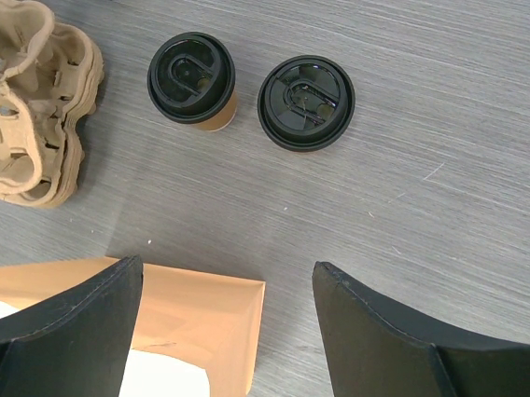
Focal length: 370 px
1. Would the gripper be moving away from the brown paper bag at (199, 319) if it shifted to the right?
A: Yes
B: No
A
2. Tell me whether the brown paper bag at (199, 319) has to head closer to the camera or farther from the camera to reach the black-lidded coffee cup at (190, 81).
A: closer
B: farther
B
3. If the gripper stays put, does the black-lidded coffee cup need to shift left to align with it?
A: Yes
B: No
B
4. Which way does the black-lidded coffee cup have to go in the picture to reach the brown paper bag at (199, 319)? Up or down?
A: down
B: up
A
